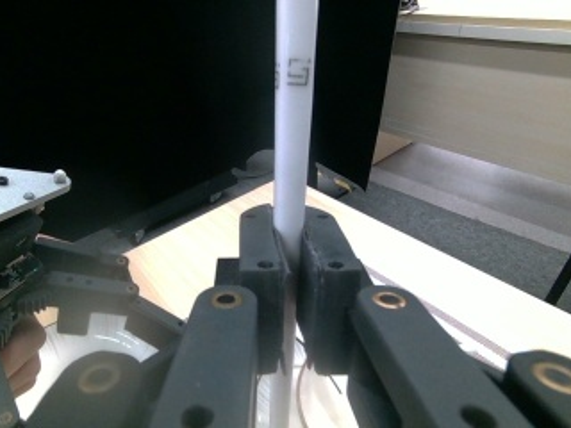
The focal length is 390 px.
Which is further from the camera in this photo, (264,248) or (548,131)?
(548,131)

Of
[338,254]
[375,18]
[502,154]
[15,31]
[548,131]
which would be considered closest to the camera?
[338,254]

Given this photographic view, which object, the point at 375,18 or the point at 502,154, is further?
the point at 502,154

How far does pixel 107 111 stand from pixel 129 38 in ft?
0.800

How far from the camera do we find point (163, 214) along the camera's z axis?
1668 mm

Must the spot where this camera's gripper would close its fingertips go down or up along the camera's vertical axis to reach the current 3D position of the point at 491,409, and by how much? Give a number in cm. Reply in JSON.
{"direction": "down", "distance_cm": 1.8}

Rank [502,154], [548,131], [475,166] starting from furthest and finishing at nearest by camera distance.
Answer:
1. [475,166]
2. [502,154]
3. [548,131]

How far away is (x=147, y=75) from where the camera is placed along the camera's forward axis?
1.276 metres

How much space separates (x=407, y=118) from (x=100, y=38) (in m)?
1.237

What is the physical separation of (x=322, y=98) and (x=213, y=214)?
1.080 m

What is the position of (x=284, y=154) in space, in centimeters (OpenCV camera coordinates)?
(0.0, -1.3, 8.6)

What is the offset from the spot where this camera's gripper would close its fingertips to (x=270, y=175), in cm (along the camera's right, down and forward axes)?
(-7.4, -19.0, 174.5)

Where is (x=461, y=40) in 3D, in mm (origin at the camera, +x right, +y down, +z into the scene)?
(611, -610, 1409)

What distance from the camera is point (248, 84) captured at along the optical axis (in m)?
1.572

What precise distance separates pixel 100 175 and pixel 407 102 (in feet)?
4.151

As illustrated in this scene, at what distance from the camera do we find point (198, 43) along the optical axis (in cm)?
135.0

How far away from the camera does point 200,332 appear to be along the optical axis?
2.40 inches

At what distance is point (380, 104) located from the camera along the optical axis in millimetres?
1353

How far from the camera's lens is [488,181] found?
74.23 inches

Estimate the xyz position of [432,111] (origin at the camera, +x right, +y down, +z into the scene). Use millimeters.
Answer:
(588, -414, 1617)

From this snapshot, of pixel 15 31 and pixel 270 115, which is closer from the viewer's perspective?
pixel 15 31

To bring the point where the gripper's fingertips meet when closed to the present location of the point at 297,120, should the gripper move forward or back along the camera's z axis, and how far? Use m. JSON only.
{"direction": "back", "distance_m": 0.030}

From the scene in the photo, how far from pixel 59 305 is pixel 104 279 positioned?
27 mm

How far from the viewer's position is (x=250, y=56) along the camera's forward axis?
4.978 ft

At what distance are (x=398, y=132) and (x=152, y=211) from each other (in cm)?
114.2

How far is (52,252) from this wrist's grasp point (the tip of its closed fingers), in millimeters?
161

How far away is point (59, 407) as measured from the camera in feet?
0.154
